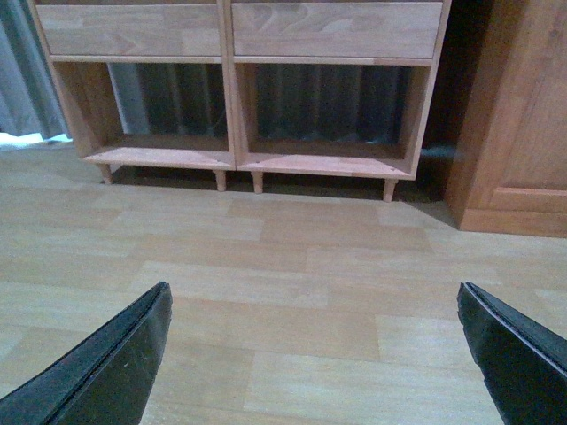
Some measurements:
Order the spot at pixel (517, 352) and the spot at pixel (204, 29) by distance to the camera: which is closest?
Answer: The spot at pixel (517, 352).
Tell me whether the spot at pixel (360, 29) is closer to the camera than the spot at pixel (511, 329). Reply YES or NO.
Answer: NO.
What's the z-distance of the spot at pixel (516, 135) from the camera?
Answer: 91.3 cm.
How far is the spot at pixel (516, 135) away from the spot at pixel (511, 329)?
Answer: 102.9 cm.
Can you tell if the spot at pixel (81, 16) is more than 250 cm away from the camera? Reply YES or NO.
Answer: NO.
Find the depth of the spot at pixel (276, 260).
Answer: 92.5 cm.
